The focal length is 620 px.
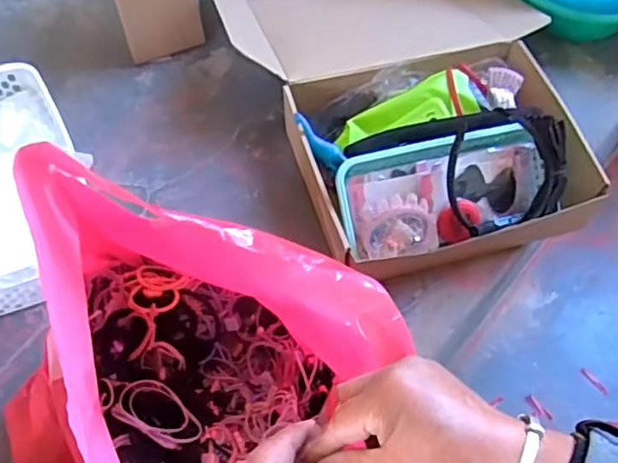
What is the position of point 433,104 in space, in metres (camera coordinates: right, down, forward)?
(0.157, -0.151, 0.810)

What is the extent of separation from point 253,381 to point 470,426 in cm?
35.2

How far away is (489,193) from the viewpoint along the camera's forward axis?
0.761 meters

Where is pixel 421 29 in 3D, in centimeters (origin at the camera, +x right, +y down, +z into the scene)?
(16.8, -28.7, 97.9)

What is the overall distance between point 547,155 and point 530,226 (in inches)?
3.27

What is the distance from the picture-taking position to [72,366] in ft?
1.243

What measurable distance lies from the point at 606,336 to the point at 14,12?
103.2cm

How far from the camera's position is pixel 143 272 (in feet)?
2.009

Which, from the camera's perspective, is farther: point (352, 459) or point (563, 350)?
point (563, 350)

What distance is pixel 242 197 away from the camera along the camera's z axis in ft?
2.716

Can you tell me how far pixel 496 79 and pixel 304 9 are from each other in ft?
1.047

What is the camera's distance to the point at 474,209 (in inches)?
28.97

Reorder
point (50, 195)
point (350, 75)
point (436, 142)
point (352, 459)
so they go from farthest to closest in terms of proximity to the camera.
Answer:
point (350, 75)
point (436, 142)
point (50, 195)
point (352, 459)

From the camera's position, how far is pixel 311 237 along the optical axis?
0.800 metres

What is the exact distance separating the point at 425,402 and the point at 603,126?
77.5 cm

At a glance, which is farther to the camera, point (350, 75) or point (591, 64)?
point (591, 64)

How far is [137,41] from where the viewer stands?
92.6cm

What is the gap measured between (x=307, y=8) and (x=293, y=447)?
2.705 feet

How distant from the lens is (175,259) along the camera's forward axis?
59.6 centimetres

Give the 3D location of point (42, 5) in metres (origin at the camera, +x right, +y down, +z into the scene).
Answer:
(-0.404, -0.331, 1.044)

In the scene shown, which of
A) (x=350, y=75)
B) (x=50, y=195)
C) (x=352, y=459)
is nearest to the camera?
(x=352, y=459)

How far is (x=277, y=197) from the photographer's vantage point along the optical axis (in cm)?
83.0

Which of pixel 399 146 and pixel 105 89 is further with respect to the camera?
pixel 105 89
